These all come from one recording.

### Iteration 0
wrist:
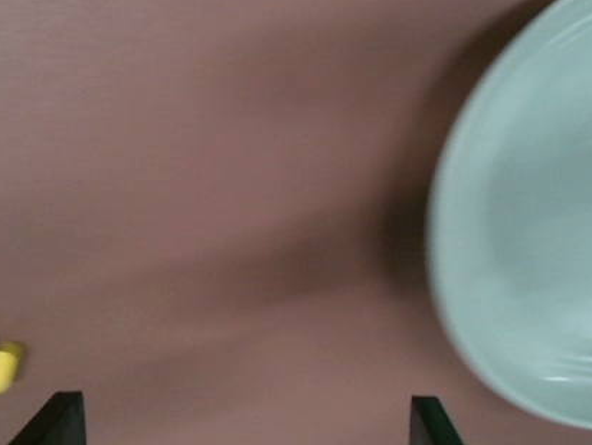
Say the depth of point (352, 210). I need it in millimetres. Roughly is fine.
227mm

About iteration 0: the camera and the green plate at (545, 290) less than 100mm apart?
no


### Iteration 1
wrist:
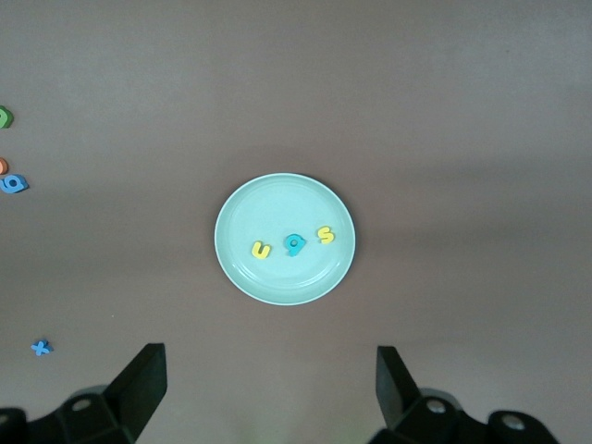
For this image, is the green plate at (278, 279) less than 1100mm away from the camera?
yes

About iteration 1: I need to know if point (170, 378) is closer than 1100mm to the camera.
yes


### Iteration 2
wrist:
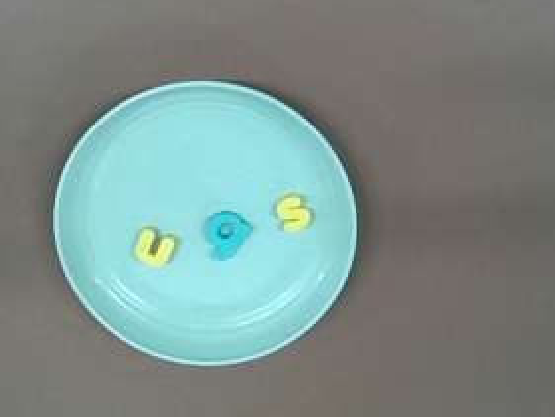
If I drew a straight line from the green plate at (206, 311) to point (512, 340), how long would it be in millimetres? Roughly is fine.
222mm

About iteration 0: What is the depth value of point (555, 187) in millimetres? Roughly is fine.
225mm

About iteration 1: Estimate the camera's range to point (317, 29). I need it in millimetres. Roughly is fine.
444mm

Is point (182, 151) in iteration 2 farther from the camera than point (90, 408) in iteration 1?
yes

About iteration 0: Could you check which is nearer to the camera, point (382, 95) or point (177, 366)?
point (382, 95)

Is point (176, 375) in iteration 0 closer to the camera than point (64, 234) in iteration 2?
yes

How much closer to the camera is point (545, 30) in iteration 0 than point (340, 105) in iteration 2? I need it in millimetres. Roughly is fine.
309mm

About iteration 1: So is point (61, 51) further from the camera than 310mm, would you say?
yes

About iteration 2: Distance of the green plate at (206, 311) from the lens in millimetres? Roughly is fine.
545mm

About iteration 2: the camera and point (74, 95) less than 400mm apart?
no

